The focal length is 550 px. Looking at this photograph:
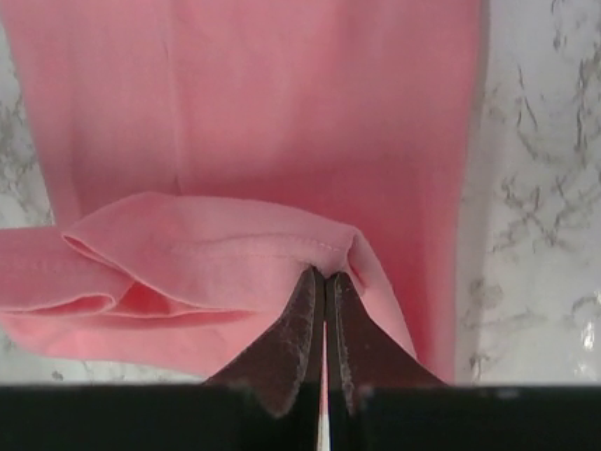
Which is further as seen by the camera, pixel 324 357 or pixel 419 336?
pixel 419 336

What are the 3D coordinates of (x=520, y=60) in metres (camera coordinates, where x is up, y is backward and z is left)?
(0.053, -0.169, -0.070)

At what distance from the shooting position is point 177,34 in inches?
8.61

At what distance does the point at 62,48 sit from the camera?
253 mm

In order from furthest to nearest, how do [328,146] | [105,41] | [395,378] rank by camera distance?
[105,41], [328,146], [395,378]

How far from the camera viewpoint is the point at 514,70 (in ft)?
0.56

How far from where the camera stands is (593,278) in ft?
0.60

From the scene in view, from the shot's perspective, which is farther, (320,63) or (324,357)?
(320,63)

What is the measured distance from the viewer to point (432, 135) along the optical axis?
0.18m

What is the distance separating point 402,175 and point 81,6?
0.519 feet

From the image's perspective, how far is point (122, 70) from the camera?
0.24 m

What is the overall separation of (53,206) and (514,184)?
23.0 centimetres

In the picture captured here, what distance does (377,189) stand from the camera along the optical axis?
19.8cm

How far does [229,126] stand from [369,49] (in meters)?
0.07

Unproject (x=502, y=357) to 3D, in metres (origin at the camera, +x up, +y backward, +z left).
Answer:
(-0.052, -0.211, -0.079)

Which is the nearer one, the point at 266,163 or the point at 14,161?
the point at 266,163

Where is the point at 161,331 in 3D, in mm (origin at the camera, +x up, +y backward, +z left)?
(-48, -254, 63)

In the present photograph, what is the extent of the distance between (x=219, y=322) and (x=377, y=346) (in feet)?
0.51

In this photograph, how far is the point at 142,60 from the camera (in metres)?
0.23

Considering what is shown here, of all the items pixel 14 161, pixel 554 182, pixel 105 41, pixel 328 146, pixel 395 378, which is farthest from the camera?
pixel 14 161

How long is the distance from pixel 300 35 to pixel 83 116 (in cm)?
12.2

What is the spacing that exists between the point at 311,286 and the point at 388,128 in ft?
0.27

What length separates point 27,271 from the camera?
213mm
